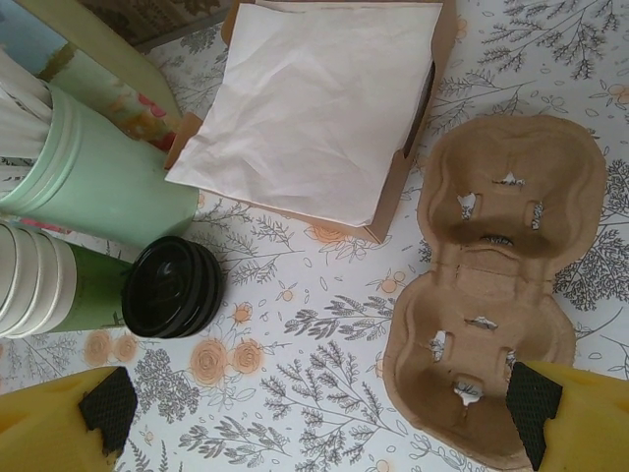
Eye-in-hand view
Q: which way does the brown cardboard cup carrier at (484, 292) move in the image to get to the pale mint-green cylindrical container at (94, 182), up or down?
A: Up
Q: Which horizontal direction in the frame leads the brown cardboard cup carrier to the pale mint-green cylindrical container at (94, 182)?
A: Left
